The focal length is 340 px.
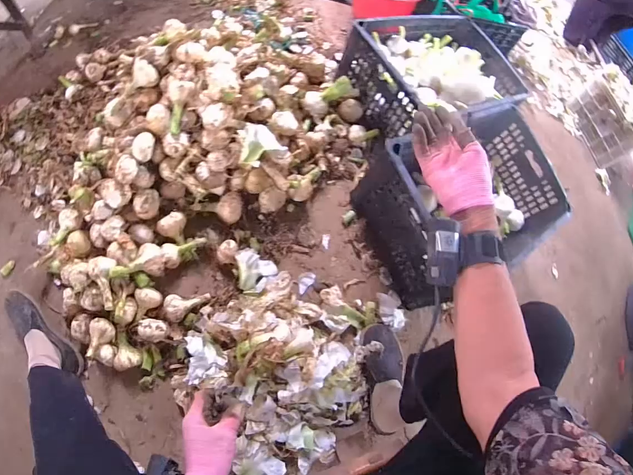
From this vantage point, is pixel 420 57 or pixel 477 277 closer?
pixel 477 277

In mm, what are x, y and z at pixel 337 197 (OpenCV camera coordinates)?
(48, -89, 770)

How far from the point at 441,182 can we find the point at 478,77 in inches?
23.25

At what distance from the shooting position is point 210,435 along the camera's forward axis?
12.27 inches

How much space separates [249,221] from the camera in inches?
27.53

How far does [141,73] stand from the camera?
0.556 meters

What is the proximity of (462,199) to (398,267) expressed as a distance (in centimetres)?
36.4

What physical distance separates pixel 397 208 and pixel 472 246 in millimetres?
295

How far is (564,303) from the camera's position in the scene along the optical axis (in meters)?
0.862

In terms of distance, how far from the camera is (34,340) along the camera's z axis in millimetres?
463

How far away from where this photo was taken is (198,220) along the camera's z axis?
0.685 m

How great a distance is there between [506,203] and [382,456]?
651mm

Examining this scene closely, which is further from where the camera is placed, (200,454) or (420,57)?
(420,57)

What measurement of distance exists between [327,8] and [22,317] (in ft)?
4.081

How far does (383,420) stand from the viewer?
58.2 cm

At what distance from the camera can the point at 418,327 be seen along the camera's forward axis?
2.400 feet

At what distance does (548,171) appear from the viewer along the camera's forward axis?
2.219 ft

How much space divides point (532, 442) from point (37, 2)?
71.65 inches

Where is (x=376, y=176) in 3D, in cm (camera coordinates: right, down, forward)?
(12.2, -12.1, 67.0)

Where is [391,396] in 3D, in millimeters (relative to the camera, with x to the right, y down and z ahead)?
(153, 299, 596)
